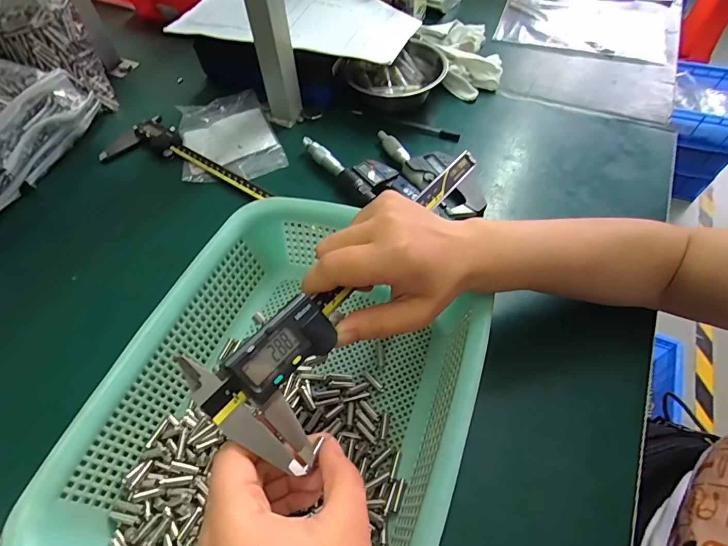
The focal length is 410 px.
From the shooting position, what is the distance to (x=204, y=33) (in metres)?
0.52

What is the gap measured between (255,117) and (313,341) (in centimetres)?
40.1

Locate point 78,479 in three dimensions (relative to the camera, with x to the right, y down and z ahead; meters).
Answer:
(-0.175, 0.126, 0.251)

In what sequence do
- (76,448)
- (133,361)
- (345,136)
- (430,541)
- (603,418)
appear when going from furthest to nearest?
(345,136) → (603,418) → (133,361) → (76,448) → (430,541)

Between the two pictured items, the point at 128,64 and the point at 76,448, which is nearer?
the point at 76,448

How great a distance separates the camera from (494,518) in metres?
0.28

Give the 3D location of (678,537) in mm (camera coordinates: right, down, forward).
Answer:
(193, 163, 252)

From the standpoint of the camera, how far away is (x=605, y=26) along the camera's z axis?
699 mm

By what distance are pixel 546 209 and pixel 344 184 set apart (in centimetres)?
21.8

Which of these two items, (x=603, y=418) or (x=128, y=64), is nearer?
(x=603, y=418)

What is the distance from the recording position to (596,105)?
534 mm

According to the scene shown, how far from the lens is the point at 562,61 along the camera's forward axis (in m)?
0.62

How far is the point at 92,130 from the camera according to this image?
55.5 centimetres

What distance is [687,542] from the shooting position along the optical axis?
0.24 meters

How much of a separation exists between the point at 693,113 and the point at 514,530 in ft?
5.36

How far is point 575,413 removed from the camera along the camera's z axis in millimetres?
313

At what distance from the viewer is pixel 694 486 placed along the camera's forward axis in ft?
0.85

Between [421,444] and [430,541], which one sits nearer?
[430,541]

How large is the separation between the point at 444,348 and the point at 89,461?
253 mm

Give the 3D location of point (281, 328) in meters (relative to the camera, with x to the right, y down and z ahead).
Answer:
(-0.043, 0.029, 0.215)

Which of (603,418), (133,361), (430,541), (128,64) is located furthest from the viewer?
(128,64)

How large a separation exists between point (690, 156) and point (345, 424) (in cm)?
164.9

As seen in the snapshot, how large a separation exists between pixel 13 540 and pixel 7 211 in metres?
0.40
